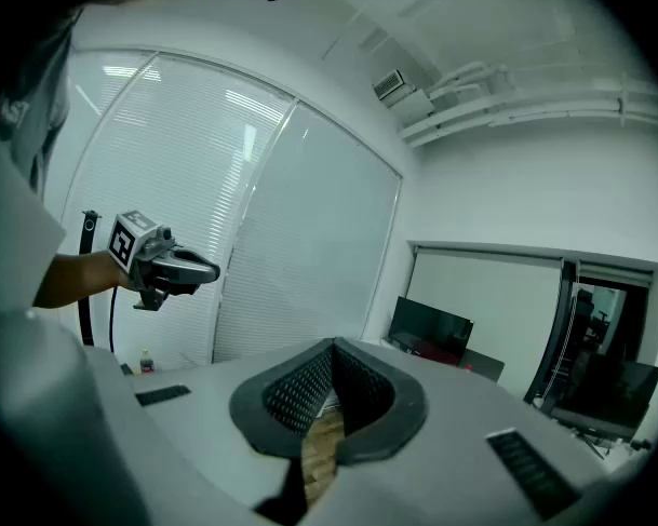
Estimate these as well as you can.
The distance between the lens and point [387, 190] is 1369 mm.
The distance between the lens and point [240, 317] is 872 mm.
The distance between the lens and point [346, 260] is 1217 mm.
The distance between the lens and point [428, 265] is 1432 mm.
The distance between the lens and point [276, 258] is 951 mm.
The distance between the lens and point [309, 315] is 1109 mm.
